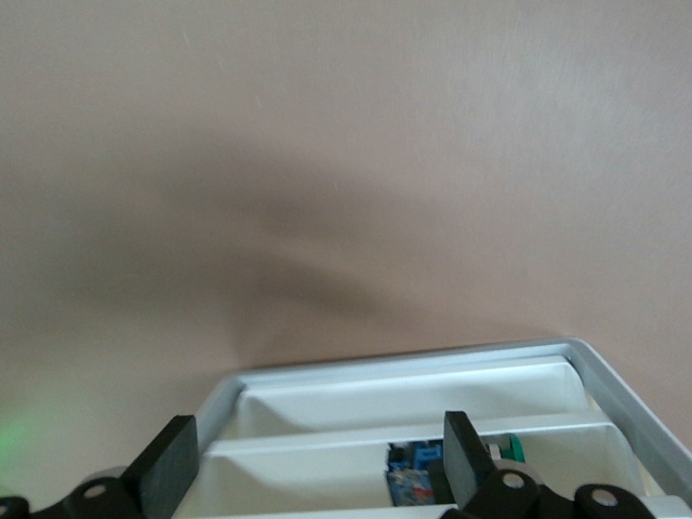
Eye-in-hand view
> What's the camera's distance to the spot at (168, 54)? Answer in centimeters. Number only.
29.0
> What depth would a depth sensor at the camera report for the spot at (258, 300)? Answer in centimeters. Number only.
34.0
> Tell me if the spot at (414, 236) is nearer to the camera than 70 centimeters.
yes
